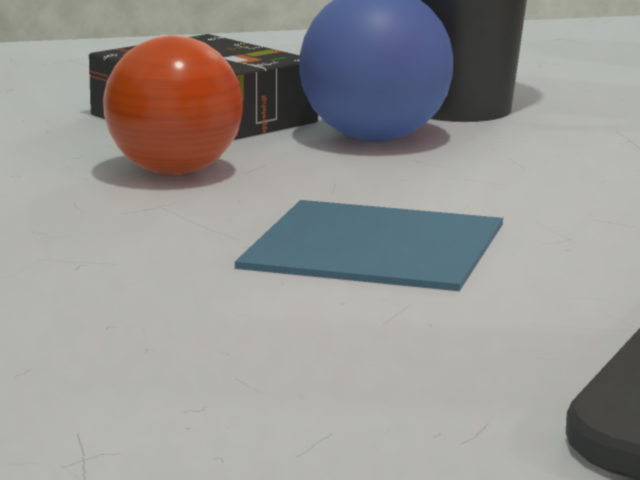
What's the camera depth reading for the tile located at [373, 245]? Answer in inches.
Its depth is about 25.0 inches.

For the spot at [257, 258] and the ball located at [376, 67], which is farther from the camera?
Farther: the ball located at [376, 67]

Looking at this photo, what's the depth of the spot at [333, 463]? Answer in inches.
It's roughly 18.4 inches from the lens.

